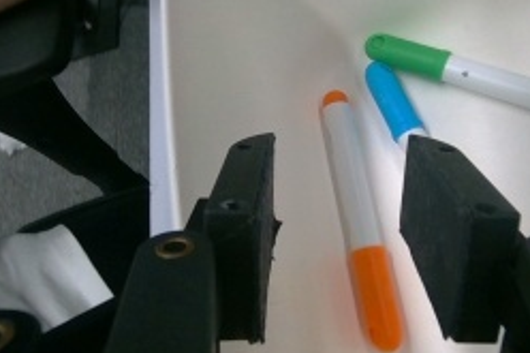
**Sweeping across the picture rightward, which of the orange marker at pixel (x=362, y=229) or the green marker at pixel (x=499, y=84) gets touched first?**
the orange marker

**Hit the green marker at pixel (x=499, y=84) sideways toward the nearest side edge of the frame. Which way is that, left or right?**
right

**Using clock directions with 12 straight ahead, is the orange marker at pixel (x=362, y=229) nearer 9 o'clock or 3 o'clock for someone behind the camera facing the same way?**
3 o'clock

